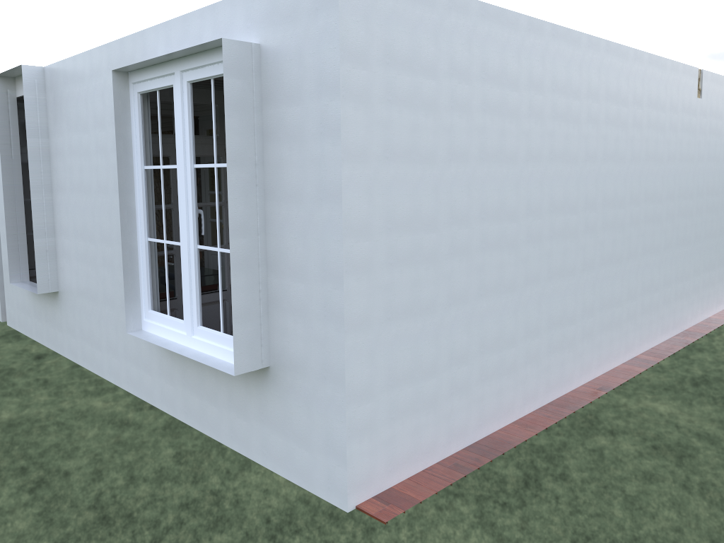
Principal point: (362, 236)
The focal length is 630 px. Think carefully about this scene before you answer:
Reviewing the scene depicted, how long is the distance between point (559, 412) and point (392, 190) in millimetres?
2487

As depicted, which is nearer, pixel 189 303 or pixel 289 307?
pixel 289 307

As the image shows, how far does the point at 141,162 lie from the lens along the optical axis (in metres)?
4.74

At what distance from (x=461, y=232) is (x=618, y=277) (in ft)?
8.32

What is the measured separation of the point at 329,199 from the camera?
3.43 metres

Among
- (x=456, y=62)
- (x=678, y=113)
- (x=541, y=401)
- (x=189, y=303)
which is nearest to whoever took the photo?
(x=456, y=62)

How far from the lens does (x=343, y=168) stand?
334 centimetres

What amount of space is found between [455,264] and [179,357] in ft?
7.41

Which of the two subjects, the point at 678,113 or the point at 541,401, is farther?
the point at 678,113

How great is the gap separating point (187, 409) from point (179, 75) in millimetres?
2474

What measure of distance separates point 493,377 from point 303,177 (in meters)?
2.08

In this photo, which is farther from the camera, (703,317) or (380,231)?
(703,317)

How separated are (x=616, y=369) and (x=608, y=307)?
624 millimetres

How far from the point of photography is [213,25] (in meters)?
4.09

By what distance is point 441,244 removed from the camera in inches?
157

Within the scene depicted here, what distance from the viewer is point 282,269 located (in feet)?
12.4

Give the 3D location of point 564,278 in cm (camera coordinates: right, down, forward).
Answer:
(167, 35, 516)

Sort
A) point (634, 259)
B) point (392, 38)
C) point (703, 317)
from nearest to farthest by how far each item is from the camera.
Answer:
point (392, 38) < point (634, 259) < point (703, 317)

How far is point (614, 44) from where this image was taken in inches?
218

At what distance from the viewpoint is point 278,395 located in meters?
3.92

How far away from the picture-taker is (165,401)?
505 cm

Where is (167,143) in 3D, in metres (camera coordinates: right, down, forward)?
(-1.80, -0.85, 5.77)

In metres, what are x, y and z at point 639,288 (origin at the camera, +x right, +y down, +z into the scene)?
(2.78, 0.52, 6.27)
